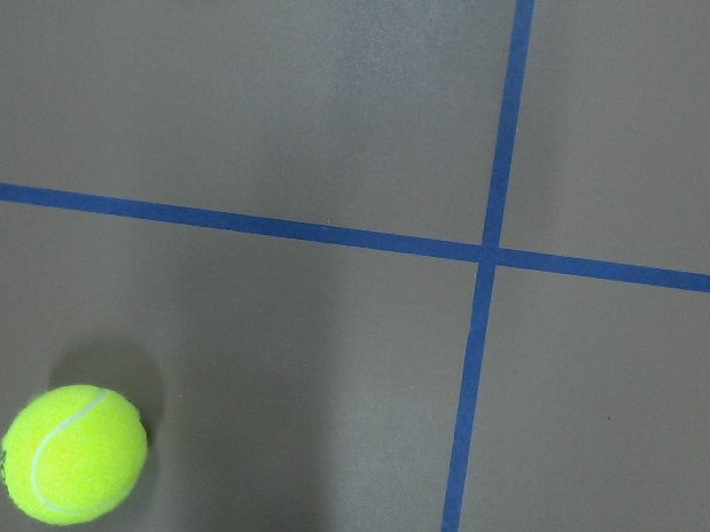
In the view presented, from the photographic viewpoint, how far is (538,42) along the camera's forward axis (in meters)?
0.300

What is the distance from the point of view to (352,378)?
309 mm

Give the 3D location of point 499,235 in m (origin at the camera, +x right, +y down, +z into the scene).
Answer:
(0.083, -0.018, 0.304)

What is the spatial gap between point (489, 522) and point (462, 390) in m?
0.080

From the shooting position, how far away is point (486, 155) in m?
0.303

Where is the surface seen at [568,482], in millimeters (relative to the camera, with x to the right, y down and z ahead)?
(125, 126, 308)

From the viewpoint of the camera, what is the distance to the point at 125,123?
1.010ft

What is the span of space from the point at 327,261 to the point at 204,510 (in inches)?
6.49

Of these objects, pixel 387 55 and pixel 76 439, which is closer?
pixel 76 439

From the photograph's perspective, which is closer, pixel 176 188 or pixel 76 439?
pixel 76 439

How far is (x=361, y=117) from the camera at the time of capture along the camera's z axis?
0.304m

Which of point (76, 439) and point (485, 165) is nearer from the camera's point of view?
point (76, 439)

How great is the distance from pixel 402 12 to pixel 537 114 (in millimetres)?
97

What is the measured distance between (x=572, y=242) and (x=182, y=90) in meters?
0.241

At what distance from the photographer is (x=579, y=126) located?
300mm

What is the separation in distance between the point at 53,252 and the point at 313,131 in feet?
0.553

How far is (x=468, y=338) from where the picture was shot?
306 mm

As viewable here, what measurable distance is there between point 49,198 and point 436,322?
23.7 cm

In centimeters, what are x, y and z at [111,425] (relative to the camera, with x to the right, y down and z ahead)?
(-12.3, 8.1, 26.9)

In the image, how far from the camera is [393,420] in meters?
0.309

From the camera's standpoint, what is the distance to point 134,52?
30.6cm
